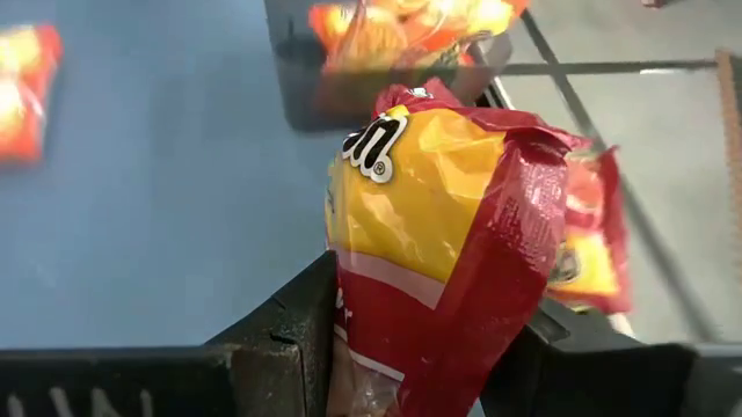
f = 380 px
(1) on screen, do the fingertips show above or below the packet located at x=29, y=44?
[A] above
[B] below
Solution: B
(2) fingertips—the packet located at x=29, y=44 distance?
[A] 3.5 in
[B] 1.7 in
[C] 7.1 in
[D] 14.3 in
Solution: D
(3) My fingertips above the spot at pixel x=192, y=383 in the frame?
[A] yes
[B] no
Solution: A
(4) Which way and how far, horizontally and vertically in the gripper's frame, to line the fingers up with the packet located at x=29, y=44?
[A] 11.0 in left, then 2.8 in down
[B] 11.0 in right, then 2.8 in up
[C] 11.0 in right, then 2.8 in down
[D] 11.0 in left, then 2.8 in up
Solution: D
